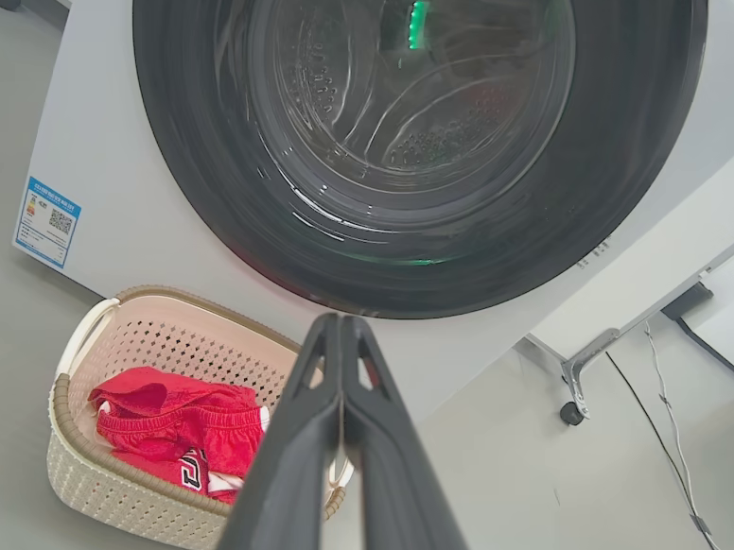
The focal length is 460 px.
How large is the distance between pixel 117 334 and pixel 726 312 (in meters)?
3.389

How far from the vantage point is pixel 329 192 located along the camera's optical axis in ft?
1.585

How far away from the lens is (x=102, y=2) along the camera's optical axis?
1.345 ft

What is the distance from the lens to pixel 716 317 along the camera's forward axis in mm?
2835

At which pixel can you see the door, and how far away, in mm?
[641,128], 381 mm

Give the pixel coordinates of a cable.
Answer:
[672, 459]

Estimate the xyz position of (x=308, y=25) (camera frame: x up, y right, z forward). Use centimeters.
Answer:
(23.5, -5.4, 43.2)

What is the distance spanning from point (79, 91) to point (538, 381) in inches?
48.05

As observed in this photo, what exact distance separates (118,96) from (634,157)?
0.482 m

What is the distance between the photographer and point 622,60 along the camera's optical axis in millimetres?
366

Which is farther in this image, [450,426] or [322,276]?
[450,426]

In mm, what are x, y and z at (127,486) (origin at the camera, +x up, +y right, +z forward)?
(-171, -193, 357)

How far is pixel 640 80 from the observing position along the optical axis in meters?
0.366

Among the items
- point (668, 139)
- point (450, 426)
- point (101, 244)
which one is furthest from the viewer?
point (450, 426)

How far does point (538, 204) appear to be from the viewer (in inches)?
17.15

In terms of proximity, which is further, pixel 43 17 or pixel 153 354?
pixel 43 17

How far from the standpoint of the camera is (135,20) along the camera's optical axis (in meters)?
0.402

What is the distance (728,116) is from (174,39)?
0.494 m

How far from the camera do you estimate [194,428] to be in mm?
455
